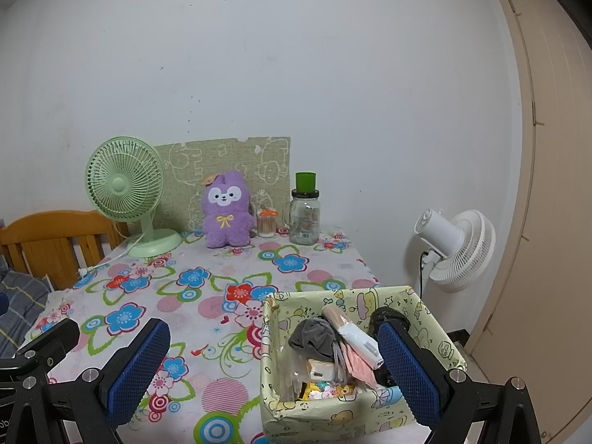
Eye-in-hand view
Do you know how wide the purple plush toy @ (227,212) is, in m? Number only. 0.128
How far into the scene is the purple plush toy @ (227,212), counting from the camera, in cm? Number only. 65.2
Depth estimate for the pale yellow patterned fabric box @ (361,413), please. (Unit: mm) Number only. 165
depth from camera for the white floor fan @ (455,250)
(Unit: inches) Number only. 24.9
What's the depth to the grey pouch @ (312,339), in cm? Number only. 25.3
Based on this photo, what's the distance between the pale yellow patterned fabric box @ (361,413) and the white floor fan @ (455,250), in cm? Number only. 69.3
